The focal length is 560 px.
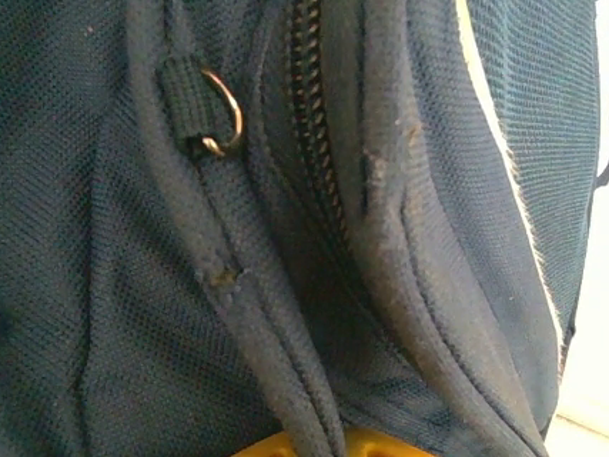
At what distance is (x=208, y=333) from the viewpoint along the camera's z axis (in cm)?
8.3

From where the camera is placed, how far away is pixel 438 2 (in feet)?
0.233

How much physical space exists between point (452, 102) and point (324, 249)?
0.027 meters

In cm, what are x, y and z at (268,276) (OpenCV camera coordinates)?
(-0.4, 0.6, 6.8)

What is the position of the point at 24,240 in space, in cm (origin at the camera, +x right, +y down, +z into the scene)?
(-3.7, 0.2, 7.4)

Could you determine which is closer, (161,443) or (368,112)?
(368,112)

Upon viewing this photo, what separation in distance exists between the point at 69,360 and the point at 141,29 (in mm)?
47

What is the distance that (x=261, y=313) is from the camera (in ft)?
0.221

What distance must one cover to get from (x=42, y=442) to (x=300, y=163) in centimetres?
5.7

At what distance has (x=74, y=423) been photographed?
0.274 ft

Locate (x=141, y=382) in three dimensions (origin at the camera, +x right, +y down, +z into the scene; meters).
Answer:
(-0.025, 0.023, 0.085)

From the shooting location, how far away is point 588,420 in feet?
2.132

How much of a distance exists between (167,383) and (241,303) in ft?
0.091

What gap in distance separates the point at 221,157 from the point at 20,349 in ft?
0.134

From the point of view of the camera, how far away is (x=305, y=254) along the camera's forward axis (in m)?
0.078

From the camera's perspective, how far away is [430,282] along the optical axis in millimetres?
72

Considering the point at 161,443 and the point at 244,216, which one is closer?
the point at 244,216

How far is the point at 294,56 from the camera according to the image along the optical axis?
0.066m

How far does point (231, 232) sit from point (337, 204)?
0.014m

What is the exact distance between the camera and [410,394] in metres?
0.093
